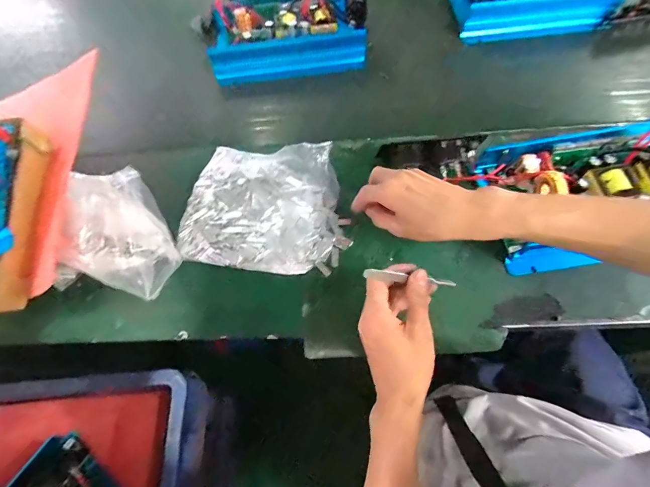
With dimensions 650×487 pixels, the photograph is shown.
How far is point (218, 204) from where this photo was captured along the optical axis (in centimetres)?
44.1

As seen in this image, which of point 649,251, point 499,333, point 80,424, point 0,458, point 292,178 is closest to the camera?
point 649,251

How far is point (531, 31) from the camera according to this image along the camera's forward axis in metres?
0.581

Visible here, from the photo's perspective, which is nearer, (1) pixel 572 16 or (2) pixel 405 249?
(2) pixel 405 249

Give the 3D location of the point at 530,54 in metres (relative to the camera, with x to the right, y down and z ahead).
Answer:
(0.392, -0.361, 0.619)

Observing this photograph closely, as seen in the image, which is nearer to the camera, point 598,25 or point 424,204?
point 424,204

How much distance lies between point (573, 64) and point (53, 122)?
0.834 metres

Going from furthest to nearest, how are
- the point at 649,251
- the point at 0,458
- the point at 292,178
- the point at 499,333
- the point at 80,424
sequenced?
the point at 80,424
the point at 0,458
the point at 292,178
the point at 499,333
the point at 649,251

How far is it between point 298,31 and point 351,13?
9.2 centimetres

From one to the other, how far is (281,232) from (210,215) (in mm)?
98

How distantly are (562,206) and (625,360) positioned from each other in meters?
0.281

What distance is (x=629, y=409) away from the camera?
411 millimetres

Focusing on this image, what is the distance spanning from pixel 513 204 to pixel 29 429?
845 mm

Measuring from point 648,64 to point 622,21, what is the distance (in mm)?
95

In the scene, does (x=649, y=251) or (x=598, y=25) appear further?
(x=598, y=25)

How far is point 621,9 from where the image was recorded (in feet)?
1.736

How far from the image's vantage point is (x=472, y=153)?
430mm

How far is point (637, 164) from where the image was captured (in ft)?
1.251

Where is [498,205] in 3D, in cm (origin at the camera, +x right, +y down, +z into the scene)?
(16.0, -3.6, 30.0)

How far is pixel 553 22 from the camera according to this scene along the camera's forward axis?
1.854 ft

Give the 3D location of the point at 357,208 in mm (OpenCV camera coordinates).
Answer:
(40, -44, 406)

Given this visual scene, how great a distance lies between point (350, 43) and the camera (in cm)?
54.0

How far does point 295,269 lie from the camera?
16.04 inches
